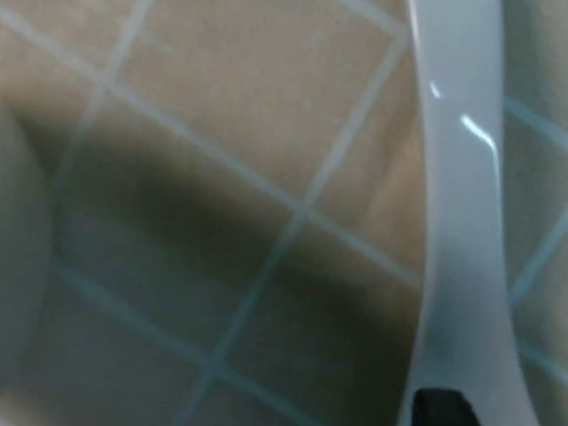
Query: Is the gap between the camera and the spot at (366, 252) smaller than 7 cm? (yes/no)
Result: no
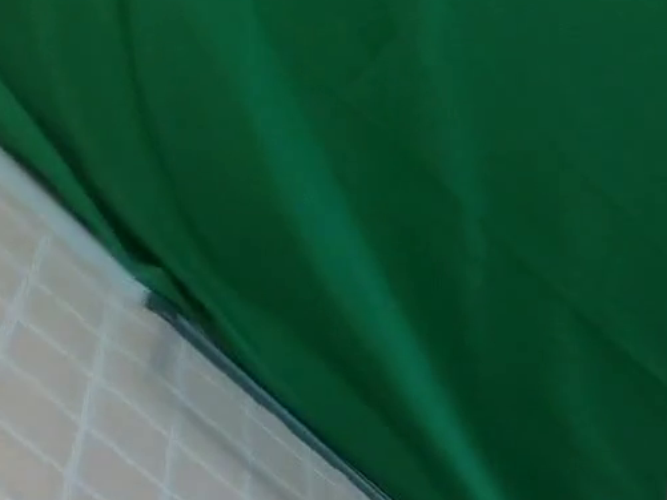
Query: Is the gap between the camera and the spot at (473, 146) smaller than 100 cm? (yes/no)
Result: yes
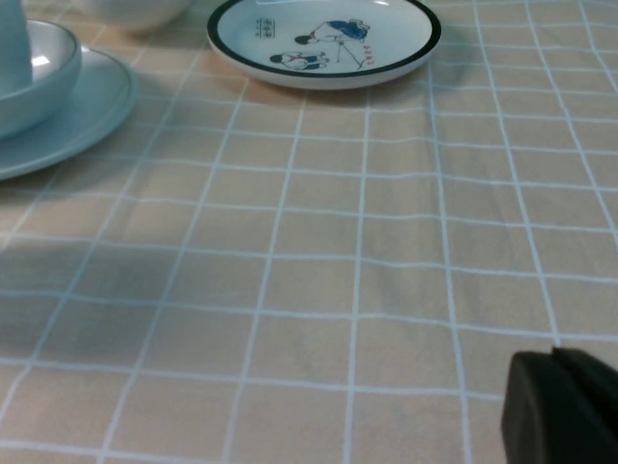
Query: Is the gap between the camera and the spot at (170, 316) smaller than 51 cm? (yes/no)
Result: yes
